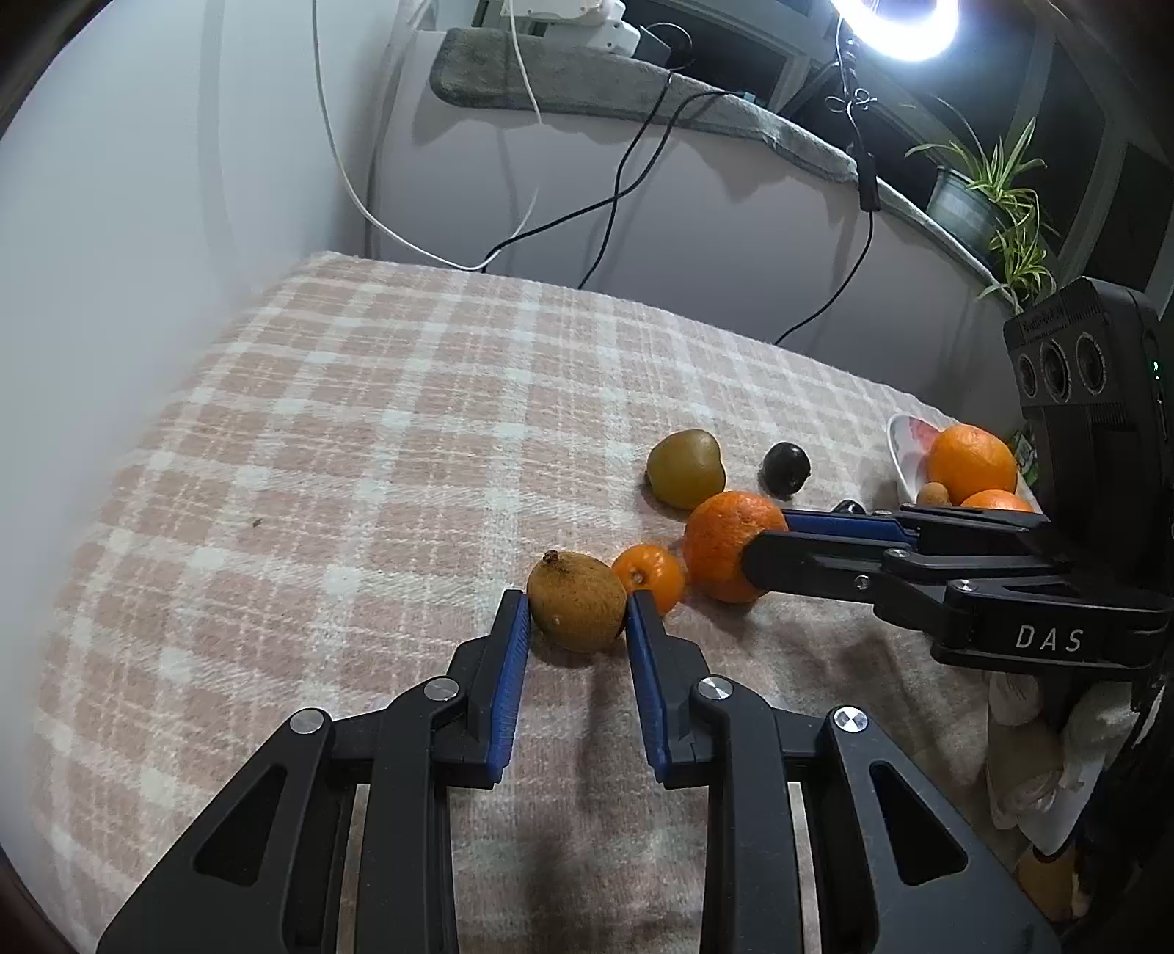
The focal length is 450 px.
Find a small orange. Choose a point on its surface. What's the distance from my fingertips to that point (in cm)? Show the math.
Where the fingertips would meet: pixel (577, 605), depth ≈ 13.1 cm
Small orange: pixel (650, 575), depth ≈ 13.2 cm
Ahead = object depth - fingertip depth = 13.2 - 13.1 = 0.1 cm
Right of the fingertips ≈ 2.2 cm
Down from the fingertips ≈ -0.9 cm
Straight-line distance = sqrt(ahead^2 + right^2 + down^2) = sqrt(0.1^2 + 2.2^2 + (-0.9)^2) = 2.4 cm
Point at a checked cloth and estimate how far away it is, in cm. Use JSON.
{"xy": [293, 456], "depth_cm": 14.8}
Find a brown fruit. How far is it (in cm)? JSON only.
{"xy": [577, 601], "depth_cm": 11.5}
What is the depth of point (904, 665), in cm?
15.4
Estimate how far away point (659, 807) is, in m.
0.103
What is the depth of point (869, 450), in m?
0.270
